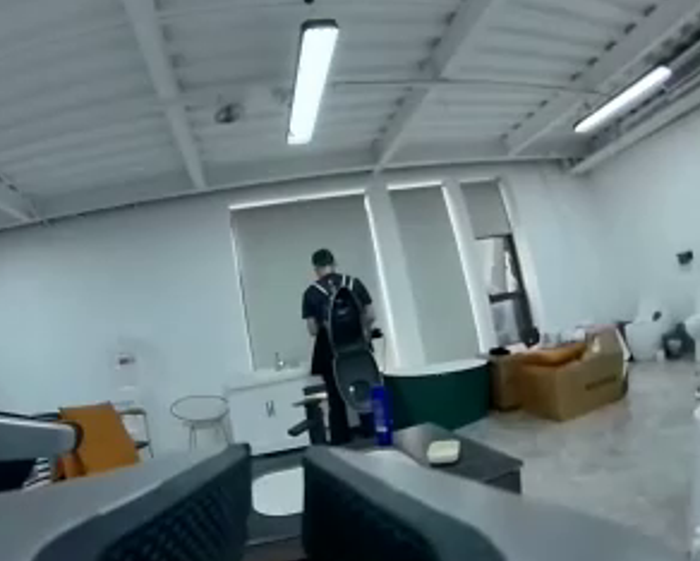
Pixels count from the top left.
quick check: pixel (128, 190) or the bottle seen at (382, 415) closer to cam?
the bottle seen at (382, 415)
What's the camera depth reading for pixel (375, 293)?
~3.98 m
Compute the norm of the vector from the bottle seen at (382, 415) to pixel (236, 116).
~1.92 m
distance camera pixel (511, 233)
~4.68 m
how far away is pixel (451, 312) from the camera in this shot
~4.16 m
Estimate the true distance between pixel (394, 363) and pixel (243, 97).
~2.96 m
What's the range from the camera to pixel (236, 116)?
~2.07 m
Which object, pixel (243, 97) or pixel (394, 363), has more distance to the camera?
pixel (394, 363)
